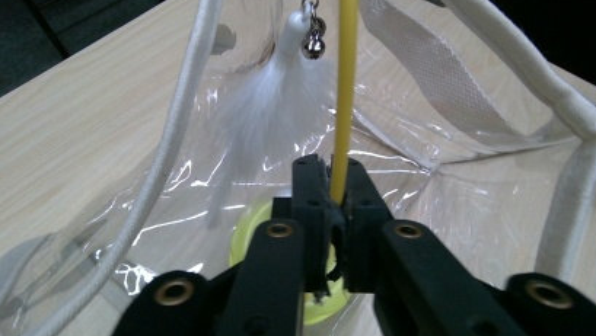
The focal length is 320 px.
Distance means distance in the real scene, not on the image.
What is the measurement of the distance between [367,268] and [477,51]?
1.314 feet

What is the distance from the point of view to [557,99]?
9.5 centimetres

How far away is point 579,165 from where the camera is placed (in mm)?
91

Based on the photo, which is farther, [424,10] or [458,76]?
[424,10]

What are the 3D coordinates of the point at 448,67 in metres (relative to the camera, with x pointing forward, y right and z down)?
(0.144, 0.068, -0.046)

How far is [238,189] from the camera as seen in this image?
10.59 inches

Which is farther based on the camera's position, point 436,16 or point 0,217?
point 436,16

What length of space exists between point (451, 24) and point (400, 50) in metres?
0.308

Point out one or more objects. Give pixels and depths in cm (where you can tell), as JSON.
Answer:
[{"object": "white feather tuft", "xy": [270, 109], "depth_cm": 30.8}, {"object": "small silver bell", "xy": [314, 45]}, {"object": "bag", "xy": [461, 172], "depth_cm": 30.1}, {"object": "thin yellow stick", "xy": [346, 86]}]

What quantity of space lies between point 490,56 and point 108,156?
0.434m

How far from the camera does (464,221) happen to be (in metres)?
0.278

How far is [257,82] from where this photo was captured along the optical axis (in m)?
0.320

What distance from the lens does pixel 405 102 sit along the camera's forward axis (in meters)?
0.332

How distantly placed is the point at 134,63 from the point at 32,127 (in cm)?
10.9

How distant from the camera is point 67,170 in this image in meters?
0.263

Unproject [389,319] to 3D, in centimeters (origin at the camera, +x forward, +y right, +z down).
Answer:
(7.1, 2.1, 3.4)

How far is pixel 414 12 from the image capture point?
0.406m

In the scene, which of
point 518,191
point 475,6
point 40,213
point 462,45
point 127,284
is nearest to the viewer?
point 475,6
